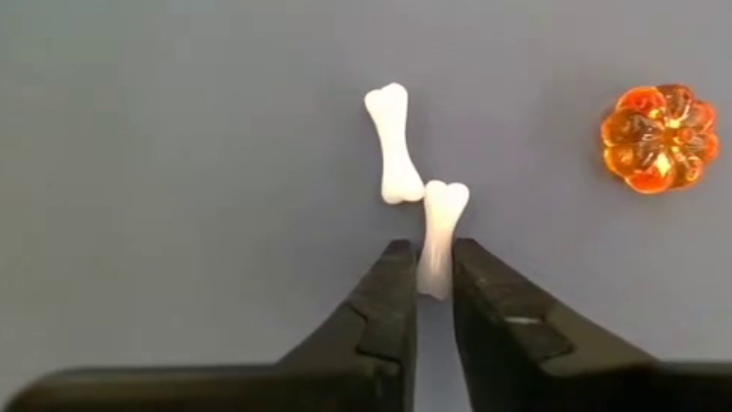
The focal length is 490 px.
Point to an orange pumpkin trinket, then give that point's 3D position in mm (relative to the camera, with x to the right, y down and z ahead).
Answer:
[661, 139], at (61, -14, 98)

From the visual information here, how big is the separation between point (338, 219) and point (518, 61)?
0.05 metres

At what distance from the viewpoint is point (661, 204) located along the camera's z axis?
107mm

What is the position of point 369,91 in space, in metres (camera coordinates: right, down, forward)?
(0.001, -0.024, 0.103)

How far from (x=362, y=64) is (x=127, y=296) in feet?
0.23

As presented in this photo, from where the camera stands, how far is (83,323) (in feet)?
0.35

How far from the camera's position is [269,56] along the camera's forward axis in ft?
0.33

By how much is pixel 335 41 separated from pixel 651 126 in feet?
0.22

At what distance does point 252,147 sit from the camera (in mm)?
103

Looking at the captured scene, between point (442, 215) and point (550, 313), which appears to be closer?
point (550, 313)

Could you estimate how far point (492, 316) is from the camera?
7.5 centimetres

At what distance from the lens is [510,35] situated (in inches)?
4.03

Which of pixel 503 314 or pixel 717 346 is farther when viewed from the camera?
pixel 717 346

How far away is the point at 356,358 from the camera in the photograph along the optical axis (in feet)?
0.20

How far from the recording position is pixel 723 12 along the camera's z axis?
103 millimetres

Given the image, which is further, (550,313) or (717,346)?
(717,346)

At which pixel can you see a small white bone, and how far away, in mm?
[438,237], 104 mm

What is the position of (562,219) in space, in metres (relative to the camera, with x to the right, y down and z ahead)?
(0.043, 0.003, 0.106)

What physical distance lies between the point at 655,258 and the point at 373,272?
0.220 feet
